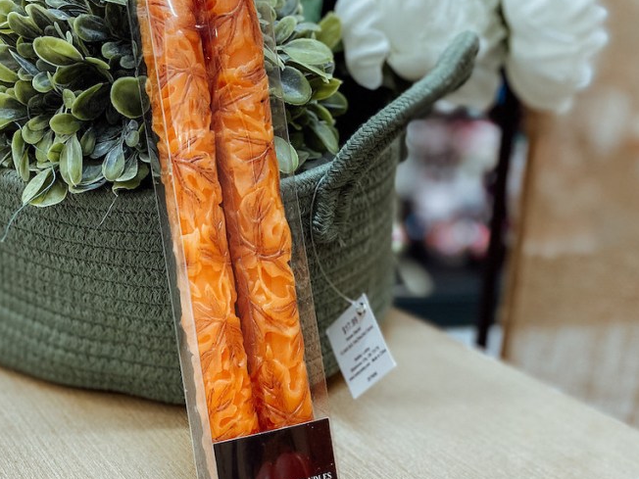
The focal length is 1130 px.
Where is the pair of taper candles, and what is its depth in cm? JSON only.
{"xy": [221, 180], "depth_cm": 44.6}
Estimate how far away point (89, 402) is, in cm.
53.5
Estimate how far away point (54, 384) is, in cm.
54.8
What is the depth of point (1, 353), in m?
0.551
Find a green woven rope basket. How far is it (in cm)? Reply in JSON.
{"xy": [107, 240], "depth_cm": 48.5}
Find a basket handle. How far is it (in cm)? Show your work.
Position in the image: (384, 134)
Edge pixels: (313, 231), (473, 34)
Size in pixels = √((473 − 313)² + (231 − 34)²) = 254 px
True size ≈ 10.6 cm
Depth = focal length × true size ÷ size in pixels = 1130 × 10.6 ÷ 254 = 47.2 cm
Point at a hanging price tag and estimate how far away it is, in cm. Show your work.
Position in the image: (360, 347)
Edge pixels: (352, 304), (367, 390)
Size in pixels = √((367 − 352)² + (390 − 304)²) = 87 px
True size ≈ 4.1 cm
Depth = focal length × true size ÷ size in pixels = 1130 × 4.1 ÷ 87 = 53.3 cm
